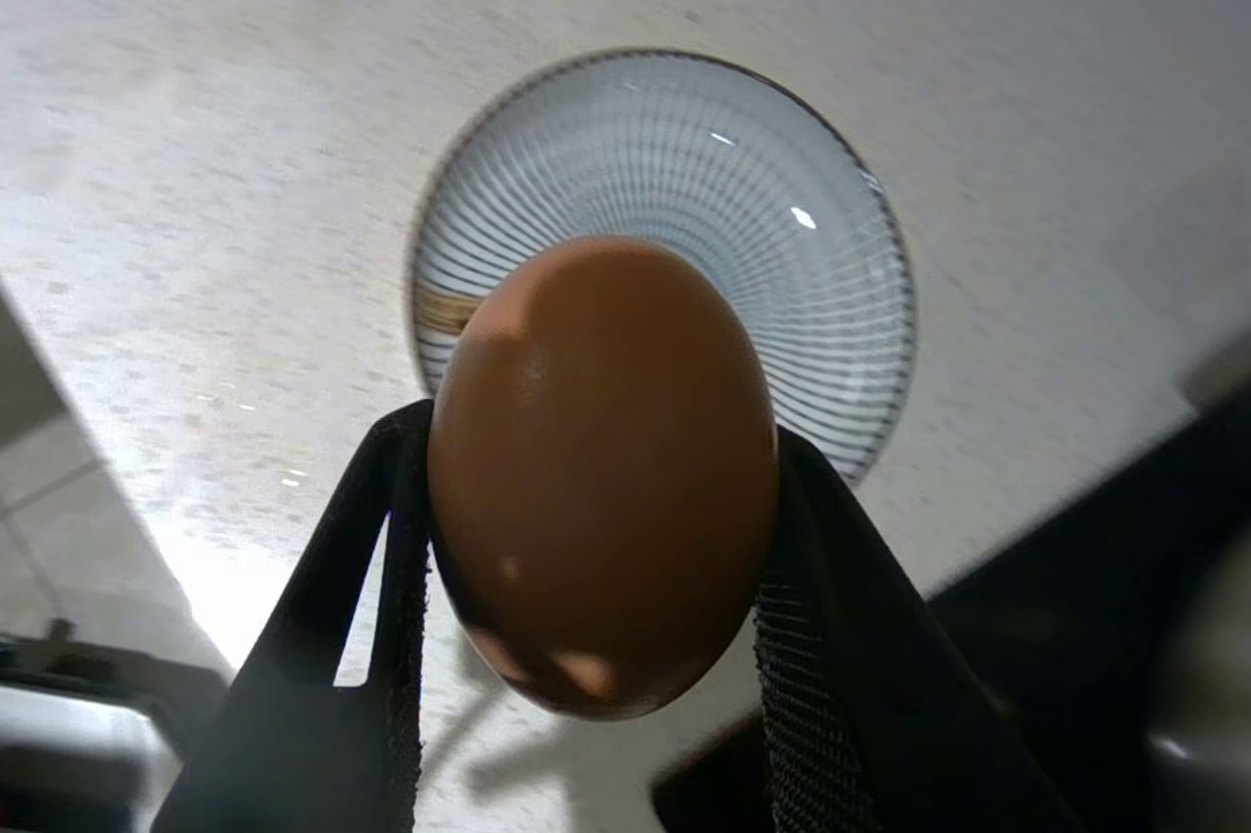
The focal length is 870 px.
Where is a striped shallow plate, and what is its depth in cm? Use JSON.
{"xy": [664, 199], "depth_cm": 32.6}
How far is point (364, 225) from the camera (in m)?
0.319
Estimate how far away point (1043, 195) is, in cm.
36.2
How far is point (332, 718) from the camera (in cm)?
7.6
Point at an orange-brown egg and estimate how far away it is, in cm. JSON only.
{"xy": [605, 469], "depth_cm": 8.8}
